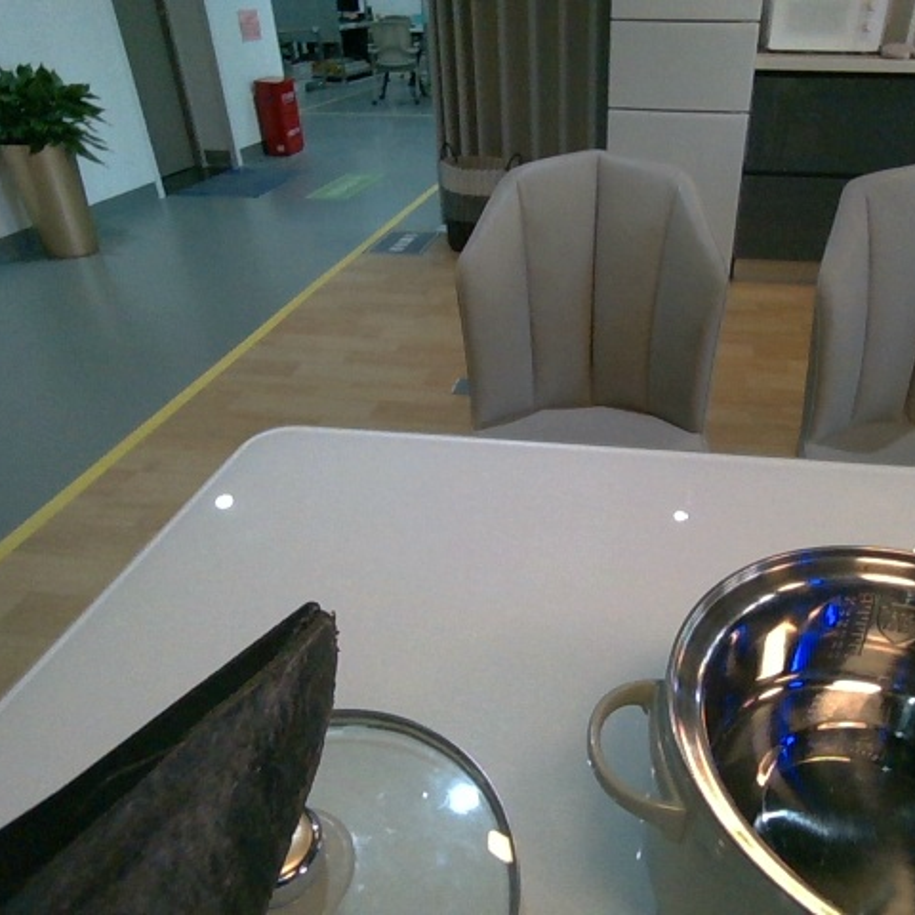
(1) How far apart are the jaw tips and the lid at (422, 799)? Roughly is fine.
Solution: It measures 41 centimetres.
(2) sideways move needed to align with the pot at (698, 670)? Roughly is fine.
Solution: 5 centimetres right.
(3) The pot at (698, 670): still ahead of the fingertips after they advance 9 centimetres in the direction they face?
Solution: Yep.
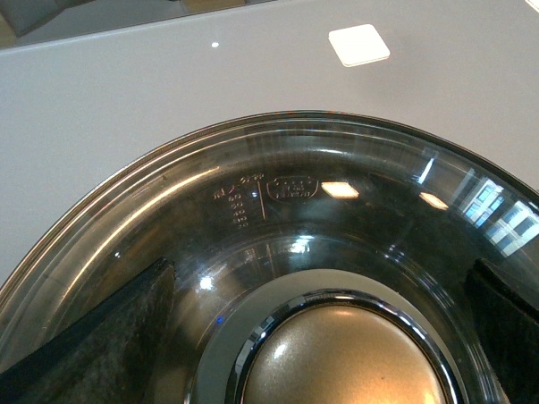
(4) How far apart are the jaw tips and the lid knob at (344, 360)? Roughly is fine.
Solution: It measures 3 centimetres.
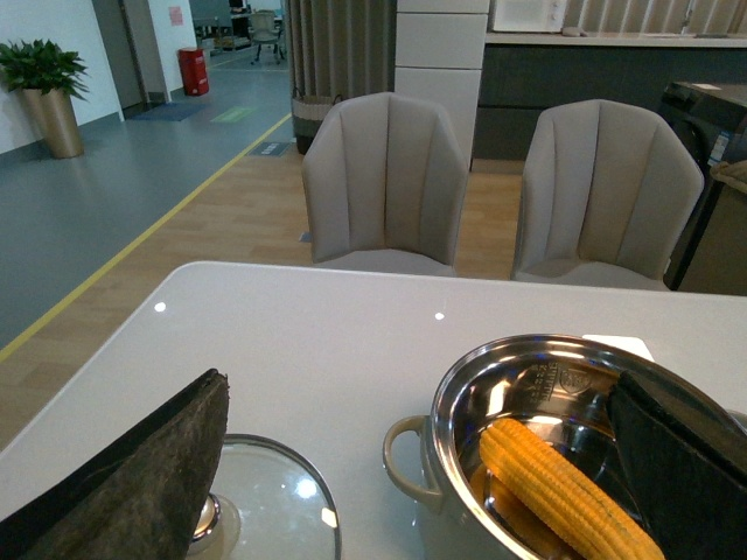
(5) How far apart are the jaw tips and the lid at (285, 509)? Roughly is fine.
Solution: It measures 40 centimetres.
